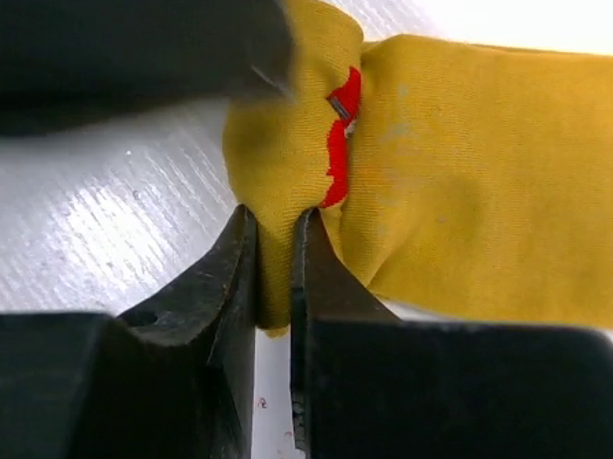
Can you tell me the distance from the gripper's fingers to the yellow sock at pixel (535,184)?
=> 3 inches
